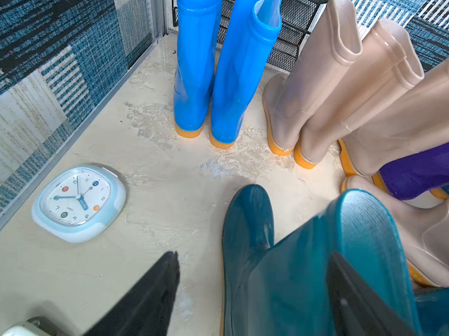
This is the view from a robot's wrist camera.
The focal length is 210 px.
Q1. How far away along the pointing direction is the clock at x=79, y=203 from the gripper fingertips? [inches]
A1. 6.6 inches

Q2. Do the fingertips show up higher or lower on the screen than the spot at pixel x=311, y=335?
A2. higher

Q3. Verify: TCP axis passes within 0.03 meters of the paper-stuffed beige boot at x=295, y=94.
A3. no

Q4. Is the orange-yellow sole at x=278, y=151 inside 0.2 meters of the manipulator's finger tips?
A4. no

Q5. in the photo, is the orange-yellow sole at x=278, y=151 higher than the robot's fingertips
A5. yes

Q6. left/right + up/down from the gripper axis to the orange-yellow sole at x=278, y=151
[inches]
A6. right: 2.2 inches and down: 5.3 inches

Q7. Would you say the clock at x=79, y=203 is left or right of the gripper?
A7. left

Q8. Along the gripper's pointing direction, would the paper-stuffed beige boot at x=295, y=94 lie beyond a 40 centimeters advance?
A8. no

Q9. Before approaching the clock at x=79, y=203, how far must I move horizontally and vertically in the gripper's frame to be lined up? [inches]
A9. left: 9.8 inches and down: 4.5 inches

